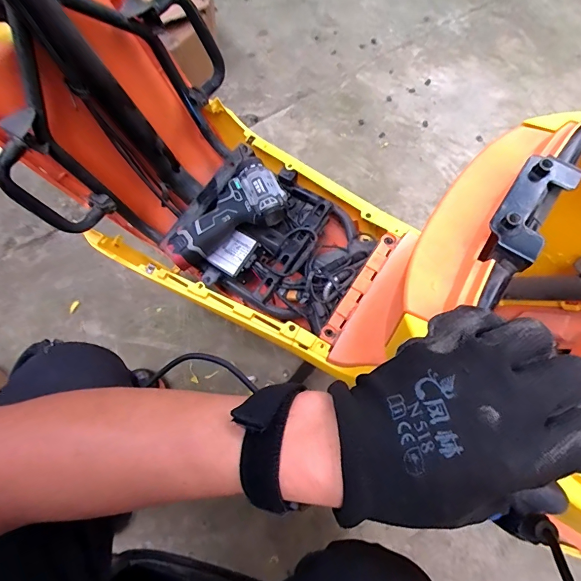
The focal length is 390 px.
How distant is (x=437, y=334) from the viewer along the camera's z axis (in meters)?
0.207

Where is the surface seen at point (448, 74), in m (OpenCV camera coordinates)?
(0.457, -0.626, 1.101)

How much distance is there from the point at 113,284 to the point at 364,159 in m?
0.672

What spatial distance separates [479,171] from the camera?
0.938 ft

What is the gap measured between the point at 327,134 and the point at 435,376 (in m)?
0.952

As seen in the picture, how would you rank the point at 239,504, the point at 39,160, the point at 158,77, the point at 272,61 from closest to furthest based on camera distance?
the point at 39,160 → the point at 158,77 → the point at 239,504 → the point at 272,61

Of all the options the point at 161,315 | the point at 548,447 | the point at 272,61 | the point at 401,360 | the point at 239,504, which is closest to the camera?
the point at 548,447

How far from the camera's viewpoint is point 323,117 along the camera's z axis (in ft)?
3.430

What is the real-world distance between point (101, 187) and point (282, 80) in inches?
27.69

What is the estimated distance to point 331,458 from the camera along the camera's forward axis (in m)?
0.195

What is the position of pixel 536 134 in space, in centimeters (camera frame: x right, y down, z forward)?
(18.0, -11.4, 27.8)

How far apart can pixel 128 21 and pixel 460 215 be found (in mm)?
498

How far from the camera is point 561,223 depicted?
0.447m

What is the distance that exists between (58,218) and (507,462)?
0.588 m

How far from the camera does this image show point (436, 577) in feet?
2.167

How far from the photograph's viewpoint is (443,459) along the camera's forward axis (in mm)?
173

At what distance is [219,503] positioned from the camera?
2.343 feet

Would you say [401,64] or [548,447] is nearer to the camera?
[548,447]

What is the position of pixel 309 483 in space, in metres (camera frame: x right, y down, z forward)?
(0.010, 0.096, 0.195)

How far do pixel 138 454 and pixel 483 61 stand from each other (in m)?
1.336

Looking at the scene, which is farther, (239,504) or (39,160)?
(239,504)

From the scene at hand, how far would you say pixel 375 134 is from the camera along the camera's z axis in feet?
3.314

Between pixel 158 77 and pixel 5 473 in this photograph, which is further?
pixel 158 77
